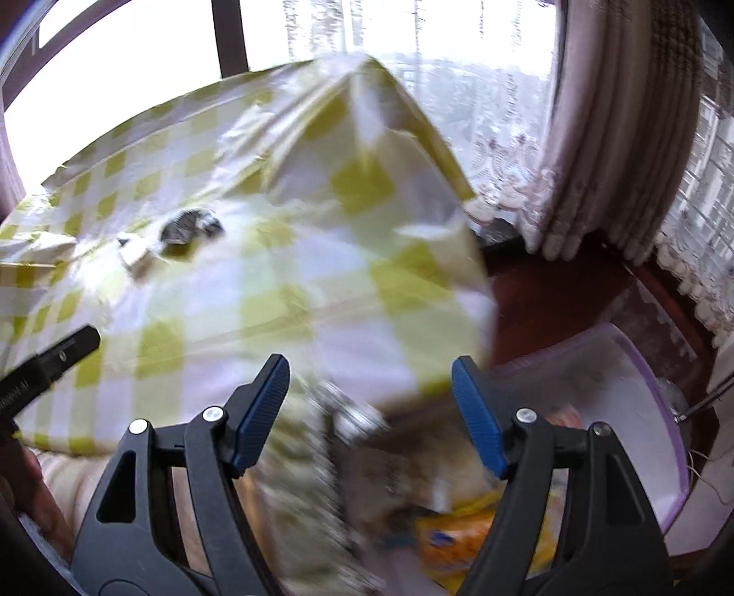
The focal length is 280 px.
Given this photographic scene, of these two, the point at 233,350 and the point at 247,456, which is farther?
the point at 233,350

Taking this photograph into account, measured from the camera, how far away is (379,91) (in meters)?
0.243

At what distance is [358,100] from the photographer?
0.253m

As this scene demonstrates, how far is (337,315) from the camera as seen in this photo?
21.2cm

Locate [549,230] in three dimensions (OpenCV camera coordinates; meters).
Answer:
(0.683, -0.209, 0.912)

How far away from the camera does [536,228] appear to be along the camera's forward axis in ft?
3.051

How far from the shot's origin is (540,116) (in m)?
0.765

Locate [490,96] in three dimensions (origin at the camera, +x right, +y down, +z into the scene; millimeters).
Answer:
(371, -588, 677)

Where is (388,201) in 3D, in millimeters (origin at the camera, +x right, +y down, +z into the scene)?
(16, -77, 254)

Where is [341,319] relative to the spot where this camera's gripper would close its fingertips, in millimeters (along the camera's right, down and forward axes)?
(-24, -11, 80)

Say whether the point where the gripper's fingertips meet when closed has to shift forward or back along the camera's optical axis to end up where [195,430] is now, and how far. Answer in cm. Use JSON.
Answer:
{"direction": "back", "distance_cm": 6.8}

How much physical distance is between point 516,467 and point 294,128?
1.207ft

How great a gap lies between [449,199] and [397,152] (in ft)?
0.214

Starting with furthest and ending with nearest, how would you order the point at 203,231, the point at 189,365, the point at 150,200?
the point at 150,200, the point at 203,231, the point at 189,365

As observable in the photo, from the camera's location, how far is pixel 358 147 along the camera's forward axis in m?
0.261

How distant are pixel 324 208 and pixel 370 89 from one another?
0.140 m

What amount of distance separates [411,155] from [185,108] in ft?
1.673

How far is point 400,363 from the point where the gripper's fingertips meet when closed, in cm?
6.0

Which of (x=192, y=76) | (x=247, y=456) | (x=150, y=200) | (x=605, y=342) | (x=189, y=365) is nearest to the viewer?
(x=247, y=456)

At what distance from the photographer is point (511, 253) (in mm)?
1073

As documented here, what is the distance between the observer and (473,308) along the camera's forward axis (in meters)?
0.206

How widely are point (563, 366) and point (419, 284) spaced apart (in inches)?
7.90

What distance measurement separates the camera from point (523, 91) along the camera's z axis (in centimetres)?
65.7

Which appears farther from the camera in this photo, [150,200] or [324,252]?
[150,200]

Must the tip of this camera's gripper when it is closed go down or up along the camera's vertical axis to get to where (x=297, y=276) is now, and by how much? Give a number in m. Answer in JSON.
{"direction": "up", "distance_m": 0.045}

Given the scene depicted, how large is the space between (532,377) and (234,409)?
0.262 m

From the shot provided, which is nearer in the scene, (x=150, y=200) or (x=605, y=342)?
(x=605, y=342)
